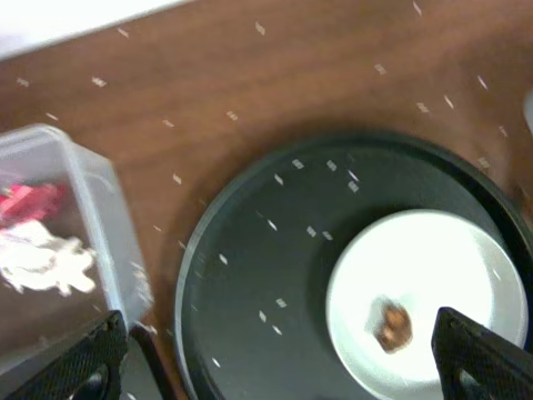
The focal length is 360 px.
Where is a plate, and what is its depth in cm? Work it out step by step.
Position in the image: (423, 262)
Edge pixels: (339, 355), (501, 249)
Apparent size = sqrt((501 - 339)**2 + (355 - 249)**2) = 194 px
Actual size ~ 18.7 cm
Depth = focal length * actual size / apparent size = 360 * 18.7 / 194 = 34.7 cm
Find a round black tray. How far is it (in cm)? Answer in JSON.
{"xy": [283, 220], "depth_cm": 36.7}
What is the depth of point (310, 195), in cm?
36.7
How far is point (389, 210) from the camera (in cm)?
36.5
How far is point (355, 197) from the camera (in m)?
0.366
